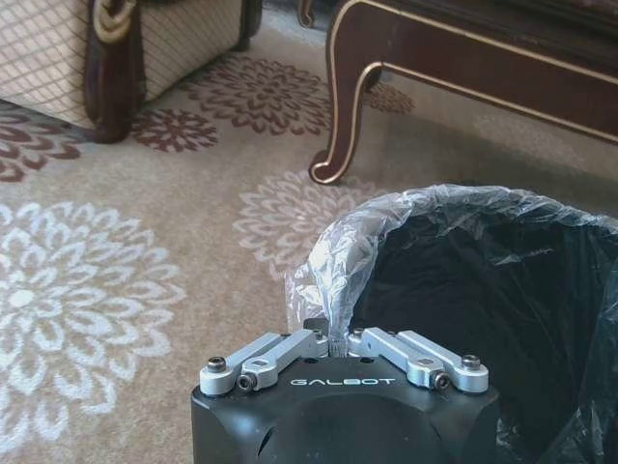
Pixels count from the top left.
1. How far away does the carved table leg at (339,126) sit from the point where this was shot?
Options: 85 centimetres | 206 centimetres | 132 centimetres
85 centimetres
2. How far away does the spot at pixel (29,191) sit from the point where this was shot?
Options: 43 centimetres | 25 centimetres | 71 centimetres | 120 centimetres
71 centimetres
3. How far away does the spot at pixel (152,200) sit from the point where this was shot?
Options: 24 centimetres | 77 centimetres | 43 centimetres | 13 centimetres
77 centimetres
4. How far away does the spot at pixel (139,255) sit from the point where this was shot?
Options: 16 centimetres | 32 centimetres | 67 centimetres
67 centimetres
5. How far away does the spot at pixel (59,181) sit from the point where this was shot?
Options: 48 centimetres | 20 centimetres | 31 centimetres | 75 centimetres
75 centimetres
6. How far away does the spot at pixel (345,189) sit from the point where this was shot?
Options: 49 centimetres | 96 centimetres | 35 centimetres | 68 centimetres
96 centimetres
7. Estimate the distance that separates the carved table leg at (339,126) and the spot at pixel (152,200).
Options: 8 centimetres | 25 centimetres | 14 centimetres | 43 centimetres
43 centimetres
8. At what distance from the camera does the spot at pixel (150,51) appear?
Options: 89 centimetres | 192 centimetres | 413 centimetres
89 centimetres
